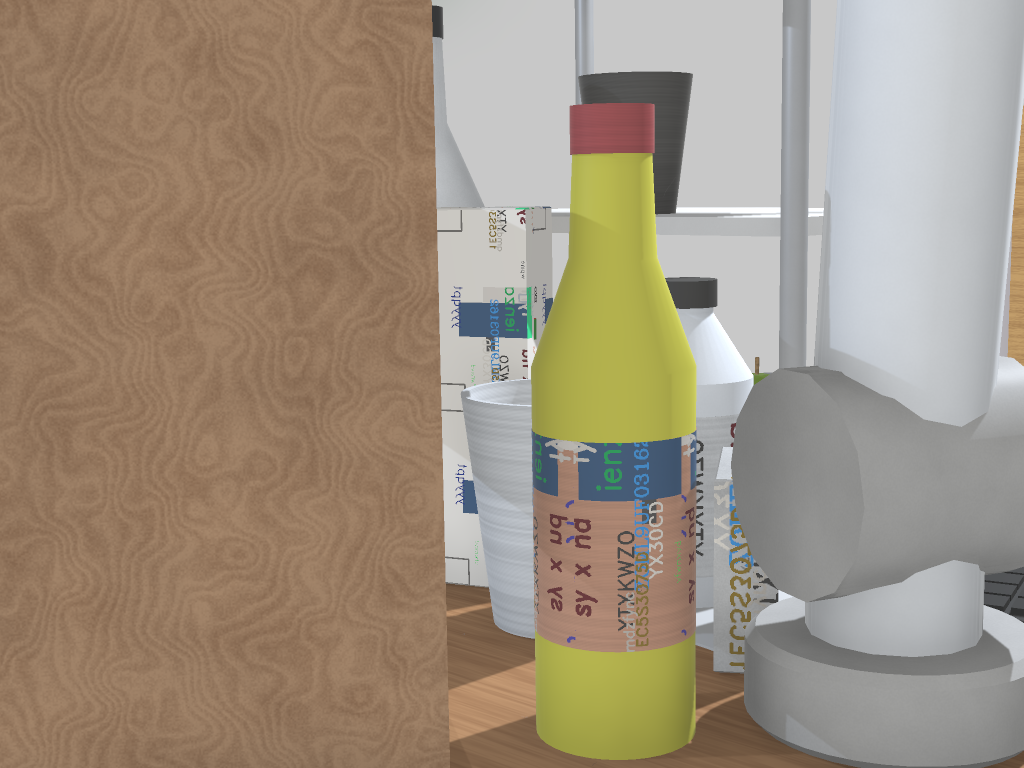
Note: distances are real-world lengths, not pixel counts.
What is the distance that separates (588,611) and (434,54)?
39.7 cm

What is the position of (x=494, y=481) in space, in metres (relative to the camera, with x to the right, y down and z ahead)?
(-0.008, 0.043, 0.620)

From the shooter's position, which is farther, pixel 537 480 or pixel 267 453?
pixel 537 480

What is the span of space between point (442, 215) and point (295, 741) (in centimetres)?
31.4

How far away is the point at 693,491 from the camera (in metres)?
0.504

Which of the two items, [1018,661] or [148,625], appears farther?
[1018,661]

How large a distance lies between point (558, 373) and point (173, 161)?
5.94 inches

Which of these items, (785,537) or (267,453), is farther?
(785,537)

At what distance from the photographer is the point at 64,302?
415mm

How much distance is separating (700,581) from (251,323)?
12.43 inches

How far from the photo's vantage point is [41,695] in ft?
1.410

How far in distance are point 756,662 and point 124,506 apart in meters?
0.235

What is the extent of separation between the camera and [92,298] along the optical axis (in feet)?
1.367

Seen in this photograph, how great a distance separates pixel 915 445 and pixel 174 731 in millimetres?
260

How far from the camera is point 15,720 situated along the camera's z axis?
0.429 meters

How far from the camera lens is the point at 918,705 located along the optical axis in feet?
1.556

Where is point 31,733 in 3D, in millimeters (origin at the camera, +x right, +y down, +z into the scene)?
(-148, 108, 431)

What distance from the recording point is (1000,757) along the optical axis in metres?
0.483

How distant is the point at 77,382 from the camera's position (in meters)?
0.419

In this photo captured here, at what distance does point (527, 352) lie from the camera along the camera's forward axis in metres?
0.683

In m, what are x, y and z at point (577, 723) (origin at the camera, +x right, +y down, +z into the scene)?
(0.023, 0.122, 0.502)
